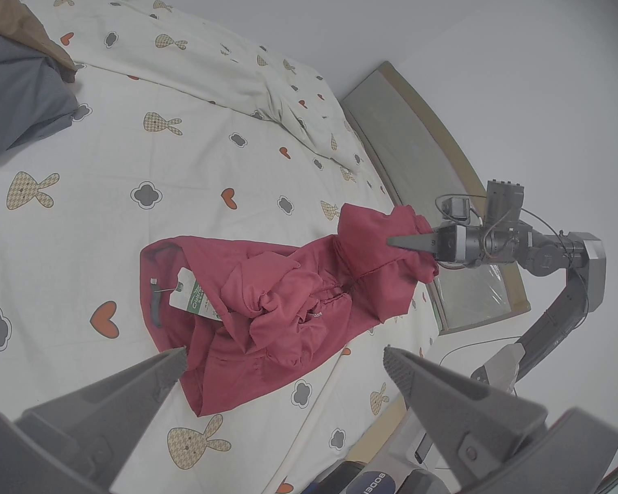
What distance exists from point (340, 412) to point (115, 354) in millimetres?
389

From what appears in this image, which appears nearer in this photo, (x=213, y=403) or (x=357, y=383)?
(x=213, y=403)

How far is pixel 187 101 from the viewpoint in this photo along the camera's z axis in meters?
0.379

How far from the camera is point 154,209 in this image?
10.13 inches

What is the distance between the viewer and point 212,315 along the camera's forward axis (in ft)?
0.791

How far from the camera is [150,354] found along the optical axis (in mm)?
189

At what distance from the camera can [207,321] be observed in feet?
0.775

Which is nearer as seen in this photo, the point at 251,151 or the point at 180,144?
the point at 180,144

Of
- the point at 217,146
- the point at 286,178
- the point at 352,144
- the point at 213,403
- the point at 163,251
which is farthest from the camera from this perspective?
the point at 352,144

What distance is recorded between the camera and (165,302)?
0.212 m

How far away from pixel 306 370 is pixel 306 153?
587 mm

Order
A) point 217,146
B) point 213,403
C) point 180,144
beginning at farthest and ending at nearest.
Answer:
point 217,146, point 180,144, point 213,403

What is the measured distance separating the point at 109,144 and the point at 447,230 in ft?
1.746

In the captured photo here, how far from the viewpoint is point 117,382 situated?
43mm

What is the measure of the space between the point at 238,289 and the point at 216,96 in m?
0.497

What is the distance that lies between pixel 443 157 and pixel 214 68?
0.994m

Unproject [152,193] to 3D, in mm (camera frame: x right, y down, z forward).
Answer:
(-236, -84, 263)

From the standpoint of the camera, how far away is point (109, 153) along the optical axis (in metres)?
0.225

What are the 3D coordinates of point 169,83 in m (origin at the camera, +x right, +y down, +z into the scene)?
(-0.317, -0.394, 0.352)

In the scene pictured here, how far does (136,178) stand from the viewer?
250 mm

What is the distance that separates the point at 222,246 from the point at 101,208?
7.30 inches

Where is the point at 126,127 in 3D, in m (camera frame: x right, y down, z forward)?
(-0.317, -0.217, 0.257)

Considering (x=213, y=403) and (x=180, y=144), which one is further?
(x=180, y=144)
